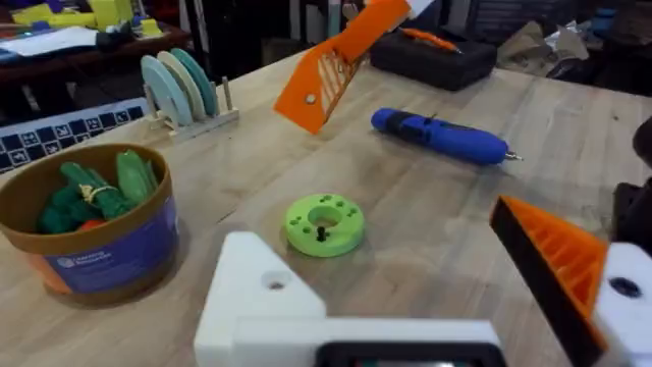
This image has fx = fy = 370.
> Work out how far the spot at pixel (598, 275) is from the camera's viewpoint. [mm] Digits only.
114
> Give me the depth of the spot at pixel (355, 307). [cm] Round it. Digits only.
34
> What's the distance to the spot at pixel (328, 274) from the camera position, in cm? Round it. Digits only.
37
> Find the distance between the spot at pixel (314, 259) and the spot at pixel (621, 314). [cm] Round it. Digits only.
30
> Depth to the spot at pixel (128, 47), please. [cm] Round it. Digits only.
132
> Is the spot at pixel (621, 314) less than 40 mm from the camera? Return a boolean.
false
